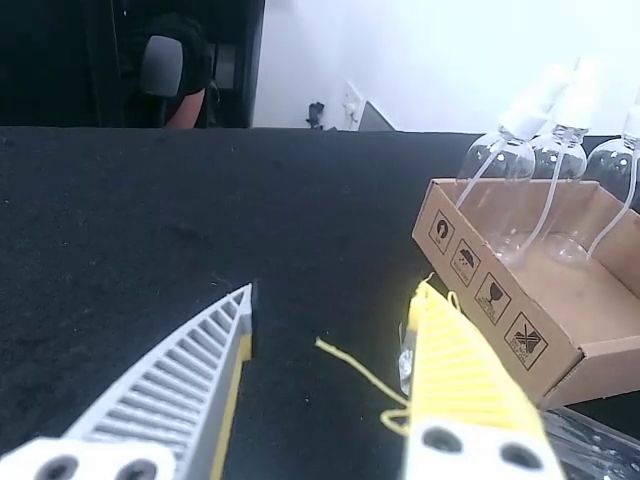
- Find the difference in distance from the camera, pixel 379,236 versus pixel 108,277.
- Pixel 379,236 is 79mm farther back.
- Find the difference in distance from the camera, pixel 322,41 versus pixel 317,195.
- Pixel 322,41 is 1159mm farther back.
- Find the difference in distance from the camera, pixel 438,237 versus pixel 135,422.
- Pixel 438,237 is 247mm farther back.
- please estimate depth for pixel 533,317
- It's 239mm away.
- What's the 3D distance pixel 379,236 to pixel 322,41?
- Roughly 1366mm in a straight line.
